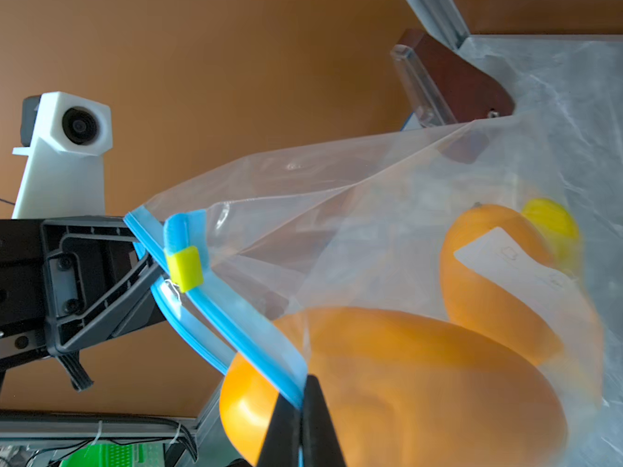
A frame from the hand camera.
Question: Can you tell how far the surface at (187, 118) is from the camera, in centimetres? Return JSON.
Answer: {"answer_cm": 48.1}

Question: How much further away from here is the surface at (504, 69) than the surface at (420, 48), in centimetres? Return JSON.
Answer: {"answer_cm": 12.2}

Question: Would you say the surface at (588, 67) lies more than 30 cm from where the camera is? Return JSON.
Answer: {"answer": true}

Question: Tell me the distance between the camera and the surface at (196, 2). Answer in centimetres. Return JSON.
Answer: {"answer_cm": 41.7}

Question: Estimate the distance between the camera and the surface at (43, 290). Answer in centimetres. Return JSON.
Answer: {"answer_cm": 15.9}

